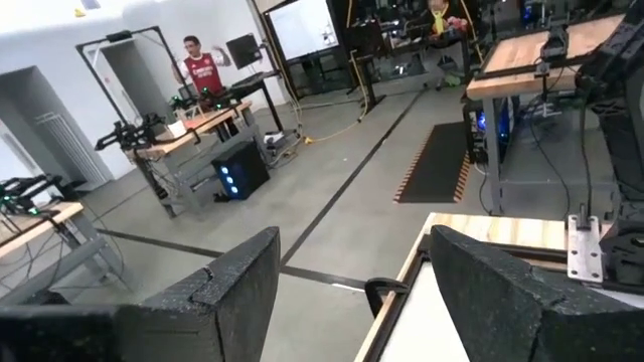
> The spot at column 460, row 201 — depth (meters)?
From where the picture was taken, the spot at column 460, row 201 is about 2.289 m away.
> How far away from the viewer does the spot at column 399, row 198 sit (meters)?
The depth of the spot at column 399, row 198 is 2.560 m.
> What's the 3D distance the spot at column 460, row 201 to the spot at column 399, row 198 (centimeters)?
The estimated distance from the spot at column 399, row 198 to the spot at column 460, row 201 is 45.5 cm.
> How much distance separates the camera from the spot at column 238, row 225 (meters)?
In camera coordinates, the spot at column 238, row 225 has a depth of 2.945 m.
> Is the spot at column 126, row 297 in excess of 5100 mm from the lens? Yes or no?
no
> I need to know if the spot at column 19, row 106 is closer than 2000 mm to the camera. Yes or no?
no
